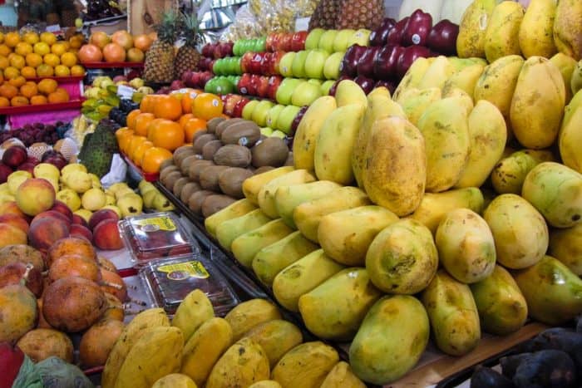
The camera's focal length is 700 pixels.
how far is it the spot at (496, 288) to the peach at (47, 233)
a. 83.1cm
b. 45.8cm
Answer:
a.
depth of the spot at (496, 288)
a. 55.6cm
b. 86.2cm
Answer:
b.
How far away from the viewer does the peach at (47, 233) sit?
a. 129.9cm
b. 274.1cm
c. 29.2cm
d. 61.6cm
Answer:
a.
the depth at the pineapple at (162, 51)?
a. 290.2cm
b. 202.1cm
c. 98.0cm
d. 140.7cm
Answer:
a.
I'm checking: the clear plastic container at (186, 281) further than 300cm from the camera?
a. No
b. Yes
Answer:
a.
